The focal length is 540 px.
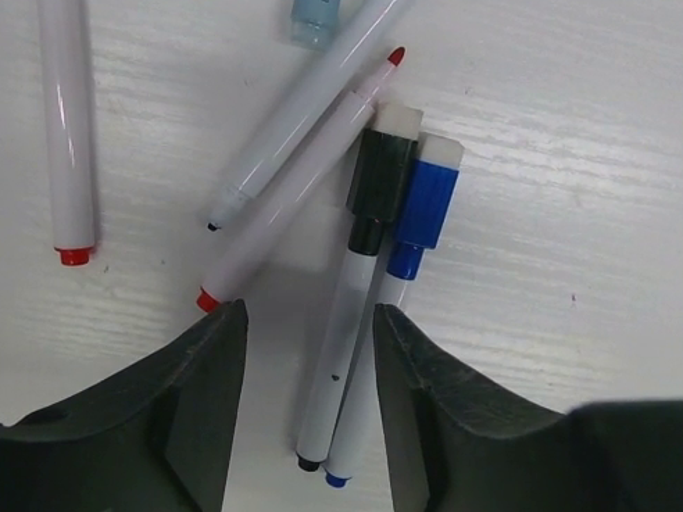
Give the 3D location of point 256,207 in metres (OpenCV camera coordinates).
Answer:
(-0.023, -0.013, 0.149)

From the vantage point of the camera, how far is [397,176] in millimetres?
142

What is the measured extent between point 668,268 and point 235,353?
0.461 ft

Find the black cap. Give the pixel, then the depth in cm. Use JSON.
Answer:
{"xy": [382, 168], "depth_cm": 14.2}

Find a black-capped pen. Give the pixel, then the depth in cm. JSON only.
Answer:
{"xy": [347, 315], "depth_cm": 15.5}

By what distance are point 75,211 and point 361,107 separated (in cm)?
7.9

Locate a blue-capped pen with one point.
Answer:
[371,372]

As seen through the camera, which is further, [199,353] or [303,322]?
[303,322]

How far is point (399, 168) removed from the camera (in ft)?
0.466

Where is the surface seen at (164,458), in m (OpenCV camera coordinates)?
(-0.024, 0.028, 0.073)

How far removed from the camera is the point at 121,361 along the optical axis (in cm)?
15.4

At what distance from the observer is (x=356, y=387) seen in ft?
0.552

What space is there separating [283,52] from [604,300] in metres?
0.125

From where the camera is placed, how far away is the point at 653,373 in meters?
0.186

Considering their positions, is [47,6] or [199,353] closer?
[199,353]

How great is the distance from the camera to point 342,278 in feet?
0.501

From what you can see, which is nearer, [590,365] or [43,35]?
[43,35]

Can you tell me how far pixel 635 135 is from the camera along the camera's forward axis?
162 millimetres

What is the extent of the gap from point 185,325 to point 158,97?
6.3 cm

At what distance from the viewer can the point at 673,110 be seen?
162 millimetres
